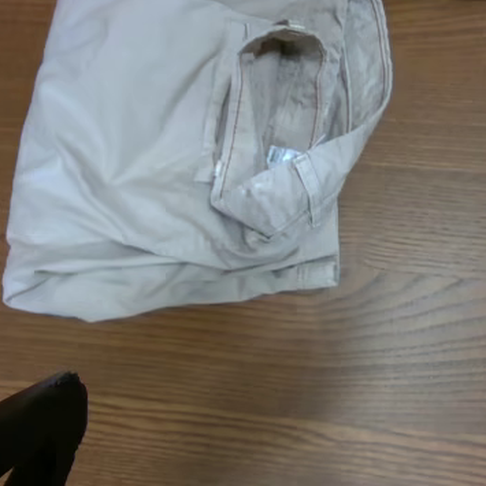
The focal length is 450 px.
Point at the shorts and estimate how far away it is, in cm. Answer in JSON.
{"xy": [148, 173], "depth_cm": 35.3}
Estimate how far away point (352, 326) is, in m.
0.358
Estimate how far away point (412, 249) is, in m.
0.366
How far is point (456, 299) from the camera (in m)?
0.358
